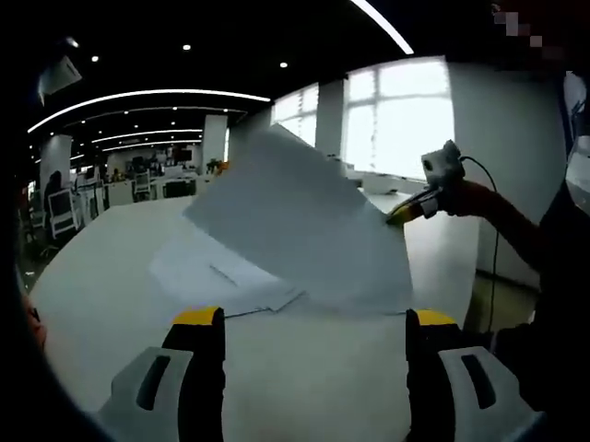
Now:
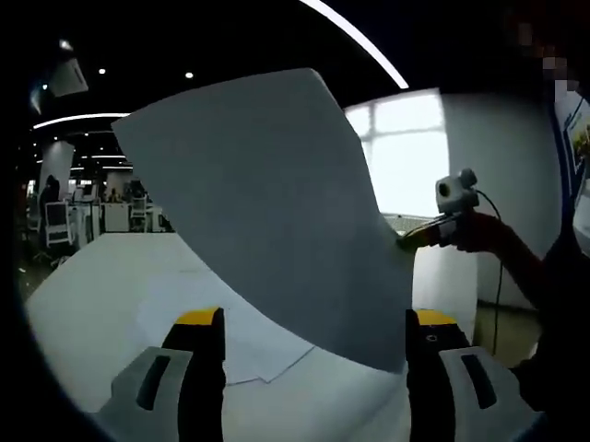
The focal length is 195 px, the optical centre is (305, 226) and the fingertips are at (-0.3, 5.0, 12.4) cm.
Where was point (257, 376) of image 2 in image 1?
[261, 308]
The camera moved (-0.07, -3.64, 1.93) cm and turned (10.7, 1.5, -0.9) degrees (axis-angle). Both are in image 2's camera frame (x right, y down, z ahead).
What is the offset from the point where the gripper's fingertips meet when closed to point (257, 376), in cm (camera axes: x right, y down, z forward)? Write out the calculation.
In image 1: (261, 308)
Lens distortion: too large to triangulate
Estimated depth ~ 15.3 cm
Right of the camera ~ -4.9 cm
Down from the camera ~ 15.5 cm
From the fingertips = (right, down, depth) - fingertips = (-4.9, 15.5, 15.3) - (-0.3, 5.0, 12.4) = (-4.6, 10.5, 2.9) cm
Between the fingers? no
